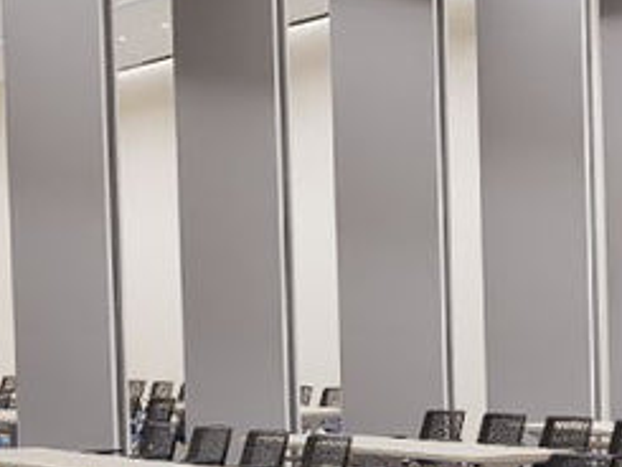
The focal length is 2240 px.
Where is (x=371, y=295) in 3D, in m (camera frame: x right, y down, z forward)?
(0.41, 0.42, 15.16)

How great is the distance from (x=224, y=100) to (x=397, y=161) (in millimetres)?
1269

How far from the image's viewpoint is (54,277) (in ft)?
46.5

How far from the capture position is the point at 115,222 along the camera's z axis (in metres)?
14.0

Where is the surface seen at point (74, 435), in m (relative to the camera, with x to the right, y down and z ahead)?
(-1.42, 1.23, 14.03)

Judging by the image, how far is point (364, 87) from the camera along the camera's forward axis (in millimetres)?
15197

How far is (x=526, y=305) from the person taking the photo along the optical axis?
15587mm

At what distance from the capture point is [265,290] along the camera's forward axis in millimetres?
14468

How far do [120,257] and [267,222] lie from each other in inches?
40.7

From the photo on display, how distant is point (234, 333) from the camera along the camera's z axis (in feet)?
48.0

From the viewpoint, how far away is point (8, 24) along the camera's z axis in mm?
14282

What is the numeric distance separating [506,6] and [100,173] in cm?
333

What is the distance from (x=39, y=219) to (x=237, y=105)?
1438 mm

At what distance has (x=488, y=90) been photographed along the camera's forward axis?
15792 mm

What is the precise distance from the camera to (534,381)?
51.2ft

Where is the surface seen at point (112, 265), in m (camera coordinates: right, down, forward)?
(-1.19, 0.19, 13.98)
